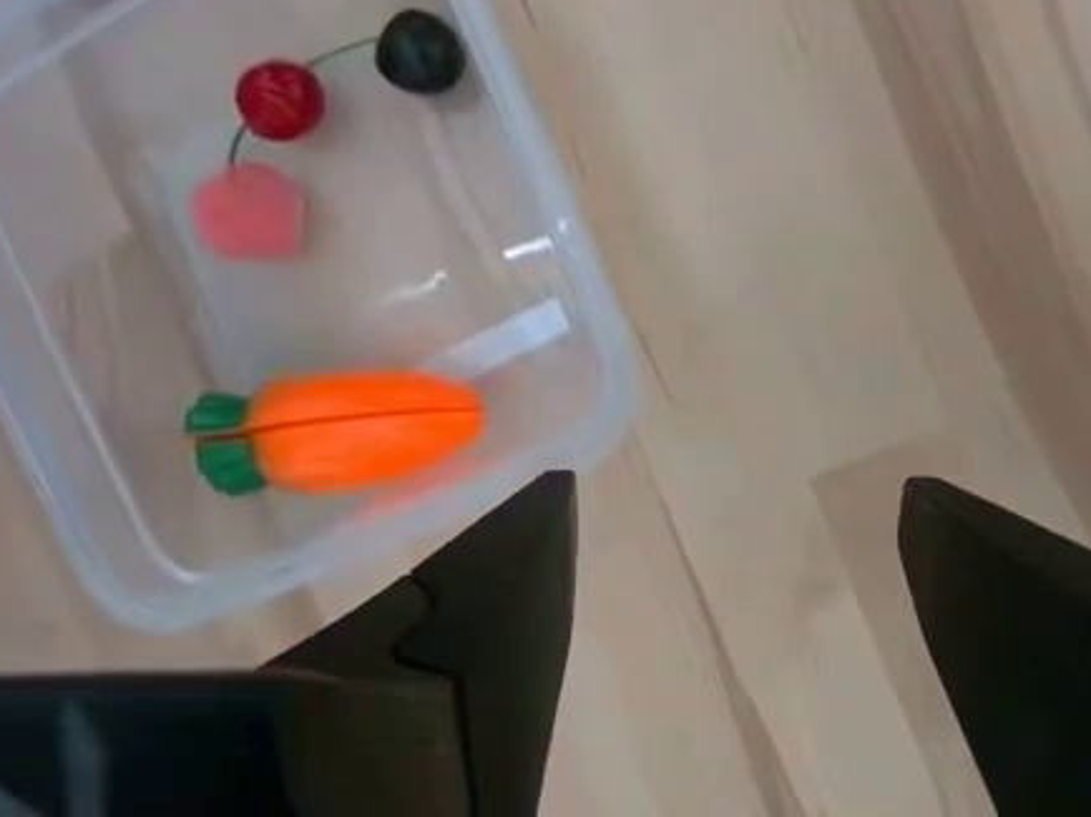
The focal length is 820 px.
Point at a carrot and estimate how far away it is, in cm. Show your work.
Pixel: (335, 431)
Opposite edges: (196, 445), (481, 419)
Span in the image = √((481 − 196)² + (445 − 419)²) = 286 px
Actual span ≈ 8.8 cm
Distance = focal length × actual span / span in the image = 820 × 8.8 / 286 = 25.2 cm
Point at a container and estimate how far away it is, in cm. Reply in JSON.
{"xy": [56, 111], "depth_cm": 28.3}
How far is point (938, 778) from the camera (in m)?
0.27
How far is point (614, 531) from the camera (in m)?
0.27
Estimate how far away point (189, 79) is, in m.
0.27
